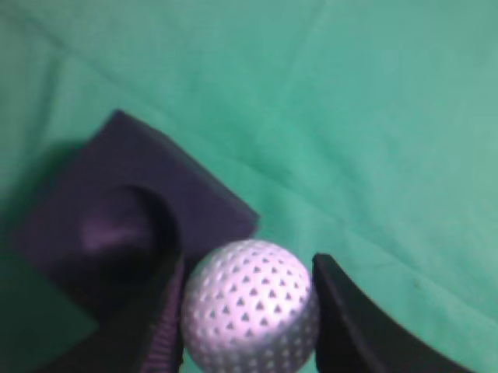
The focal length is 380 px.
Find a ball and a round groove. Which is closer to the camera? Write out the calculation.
Ball: pixel (250, 305), depth ≈ 9.4 cm
Round groove: pixel (124, 229), depth ≈ 17.6 cm
Depths: 9.4 < 17.6
Closer to the camera: ball
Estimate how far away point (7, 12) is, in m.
0.266
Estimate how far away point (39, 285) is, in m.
0.252
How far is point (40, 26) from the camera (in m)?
0.265
